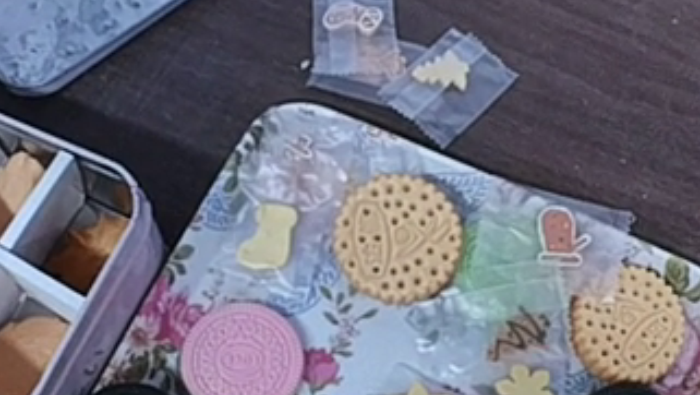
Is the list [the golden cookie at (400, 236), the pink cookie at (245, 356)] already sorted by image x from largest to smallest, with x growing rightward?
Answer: Yes.
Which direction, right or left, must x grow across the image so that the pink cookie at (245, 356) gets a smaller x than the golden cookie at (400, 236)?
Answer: Right.
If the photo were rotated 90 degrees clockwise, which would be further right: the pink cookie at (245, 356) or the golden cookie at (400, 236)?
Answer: The golden cookie.
